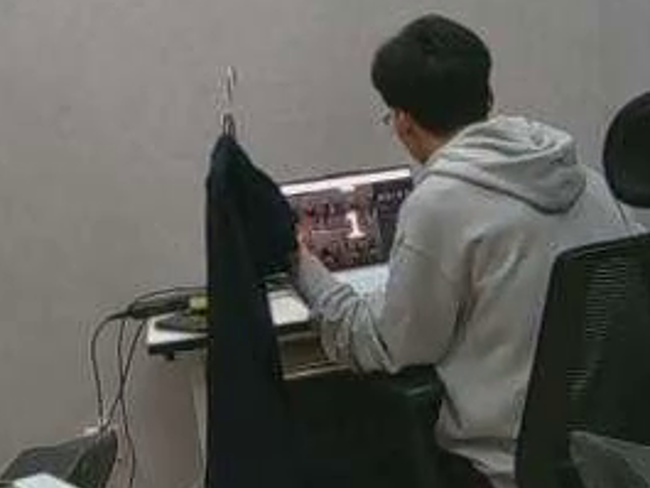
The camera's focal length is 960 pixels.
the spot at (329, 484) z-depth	1.74 m
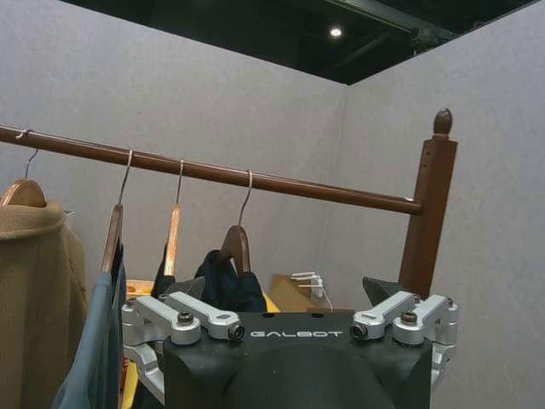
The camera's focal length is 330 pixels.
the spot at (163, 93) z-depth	1.18 m
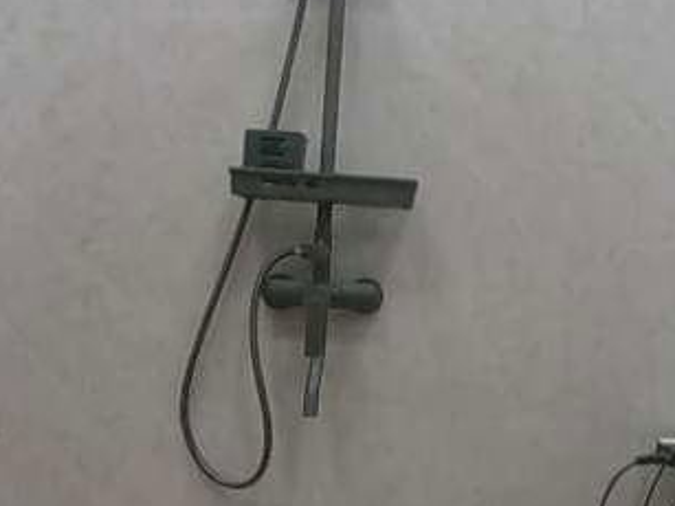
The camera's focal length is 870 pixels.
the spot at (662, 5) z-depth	1.41 m
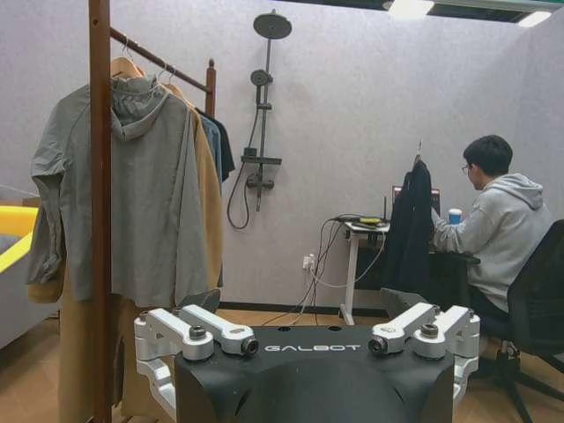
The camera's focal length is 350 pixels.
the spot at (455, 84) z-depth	2.47 m
